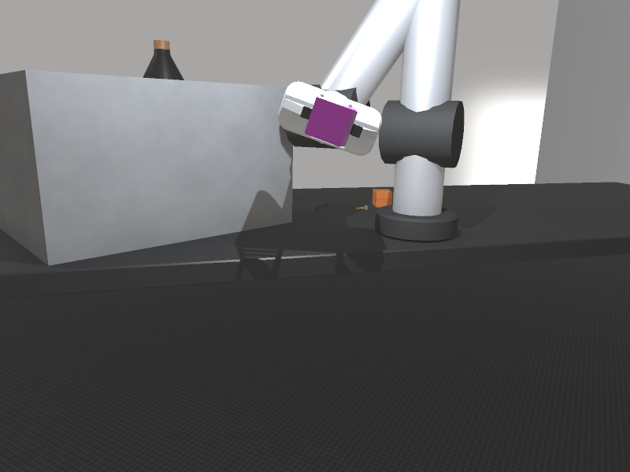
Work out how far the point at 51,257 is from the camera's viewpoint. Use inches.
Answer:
23 inches
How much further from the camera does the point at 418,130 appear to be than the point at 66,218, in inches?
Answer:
4 inches
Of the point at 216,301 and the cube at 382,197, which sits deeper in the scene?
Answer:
the point at 216,301
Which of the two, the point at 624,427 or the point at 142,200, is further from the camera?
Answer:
the point at 624,427
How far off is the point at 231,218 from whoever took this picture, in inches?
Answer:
29 inches
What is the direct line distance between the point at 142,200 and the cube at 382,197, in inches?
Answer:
19 inches
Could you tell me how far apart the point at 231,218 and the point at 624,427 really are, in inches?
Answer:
69 inches
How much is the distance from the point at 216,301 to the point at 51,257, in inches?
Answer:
90 inches
